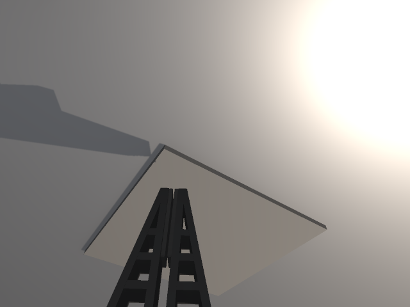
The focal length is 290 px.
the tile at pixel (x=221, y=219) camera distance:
16.1 centimeters
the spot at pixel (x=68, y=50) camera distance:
10.2 centimeters
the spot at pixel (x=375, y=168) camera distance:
13.9 centimeters
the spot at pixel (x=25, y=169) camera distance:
14.1 centimeters
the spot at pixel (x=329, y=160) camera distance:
13.6 centimeters
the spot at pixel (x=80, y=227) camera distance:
17.2 centimeters
